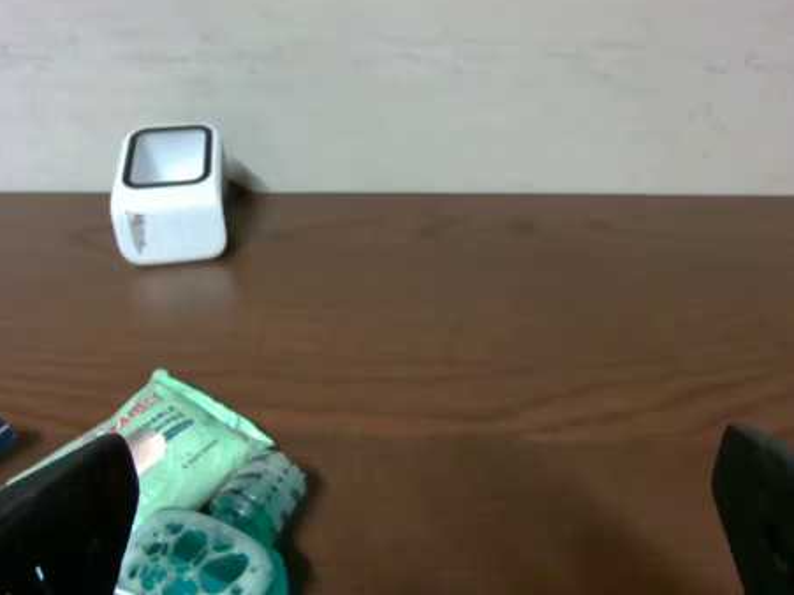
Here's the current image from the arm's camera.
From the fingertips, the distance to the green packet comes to 22.2 cm.
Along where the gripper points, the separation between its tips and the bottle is 8.4 cm.
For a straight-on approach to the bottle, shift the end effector 8.6 cm to the left and 11.9 cm down.
